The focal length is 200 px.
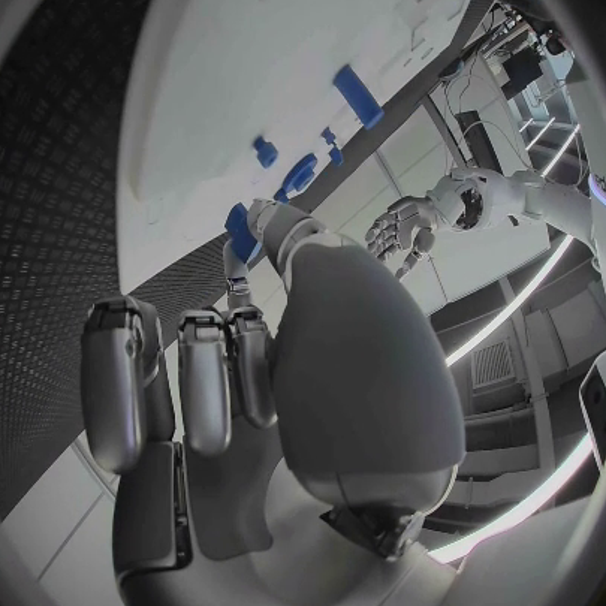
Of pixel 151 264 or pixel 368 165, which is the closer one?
pixel 151 264

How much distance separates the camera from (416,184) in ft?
4.035

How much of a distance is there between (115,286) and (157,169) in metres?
0.109

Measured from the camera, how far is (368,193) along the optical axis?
54.48 inches

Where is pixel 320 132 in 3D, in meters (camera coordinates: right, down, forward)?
(0.023, -0.154, 0.196)

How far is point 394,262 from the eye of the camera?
1406 mm

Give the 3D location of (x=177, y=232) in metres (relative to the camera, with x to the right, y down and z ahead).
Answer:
(-0.100, -0.045, 0.137)

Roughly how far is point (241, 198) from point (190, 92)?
0.147 m

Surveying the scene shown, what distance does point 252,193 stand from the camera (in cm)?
20.3

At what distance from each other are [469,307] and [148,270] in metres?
3.290

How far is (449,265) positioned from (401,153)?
76.9 centimetres

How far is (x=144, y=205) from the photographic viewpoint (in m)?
0.084

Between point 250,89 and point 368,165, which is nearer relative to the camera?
point 250,89

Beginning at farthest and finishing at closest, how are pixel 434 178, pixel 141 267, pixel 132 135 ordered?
pixel 434 178
pixel 141 267
pixel 132 135

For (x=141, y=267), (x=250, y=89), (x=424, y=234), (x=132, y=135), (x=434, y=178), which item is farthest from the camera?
(x=434, y=178)

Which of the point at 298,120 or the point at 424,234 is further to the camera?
the point at 424,234

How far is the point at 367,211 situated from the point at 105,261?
1567 mm

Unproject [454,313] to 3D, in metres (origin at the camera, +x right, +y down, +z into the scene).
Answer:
(2.232, 0.143, 2.524)

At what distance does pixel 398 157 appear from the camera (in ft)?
3.945

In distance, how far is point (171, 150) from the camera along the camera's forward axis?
0.066m

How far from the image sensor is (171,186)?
0.087 meters

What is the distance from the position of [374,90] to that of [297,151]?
118mm

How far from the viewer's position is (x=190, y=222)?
0.143 metres
